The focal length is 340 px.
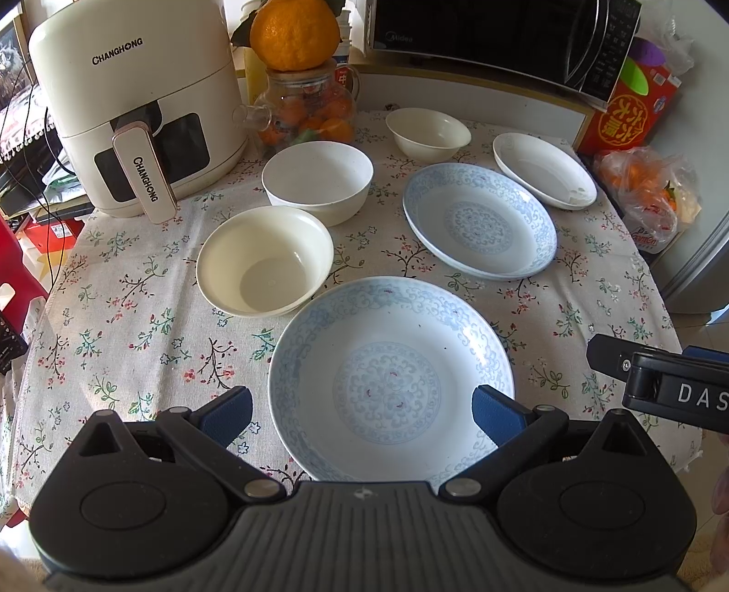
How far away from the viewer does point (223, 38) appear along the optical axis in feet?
0.911

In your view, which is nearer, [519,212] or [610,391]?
[610,391]

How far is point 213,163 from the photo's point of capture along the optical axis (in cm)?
35.8

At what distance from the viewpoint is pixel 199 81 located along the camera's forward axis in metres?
0.273

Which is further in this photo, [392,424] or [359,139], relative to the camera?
[359,139]

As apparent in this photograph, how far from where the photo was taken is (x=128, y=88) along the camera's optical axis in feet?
0.740

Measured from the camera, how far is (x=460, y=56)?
0.414m

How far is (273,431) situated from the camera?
23.4cm

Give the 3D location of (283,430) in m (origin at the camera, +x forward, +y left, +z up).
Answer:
(0.209, 0.053, -0.089)

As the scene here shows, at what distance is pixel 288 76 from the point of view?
31.2 cm

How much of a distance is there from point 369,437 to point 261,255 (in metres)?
0.192

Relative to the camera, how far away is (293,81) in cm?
32.0

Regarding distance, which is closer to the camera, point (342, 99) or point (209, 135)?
point (209, 135)

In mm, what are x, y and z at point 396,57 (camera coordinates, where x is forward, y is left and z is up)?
(492, -56, 421)

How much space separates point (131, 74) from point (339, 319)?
1.034 feet

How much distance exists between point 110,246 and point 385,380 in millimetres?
350

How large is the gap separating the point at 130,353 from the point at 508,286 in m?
0.373

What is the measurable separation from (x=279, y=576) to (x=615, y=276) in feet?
1.516

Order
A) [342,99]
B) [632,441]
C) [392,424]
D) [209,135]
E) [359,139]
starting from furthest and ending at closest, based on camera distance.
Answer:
[359,139] → [342,99] → [209,135] → [392,424] → [632,441]

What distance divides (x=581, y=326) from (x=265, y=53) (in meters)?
0.439

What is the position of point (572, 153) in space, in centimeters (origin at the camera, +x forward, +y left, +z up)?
(50.5, -38.3, 26.7)

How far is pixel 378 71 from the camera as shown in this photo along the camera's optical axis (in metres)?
0.479

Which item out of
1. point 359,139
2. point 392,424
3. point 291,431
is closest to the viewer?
point 291,431
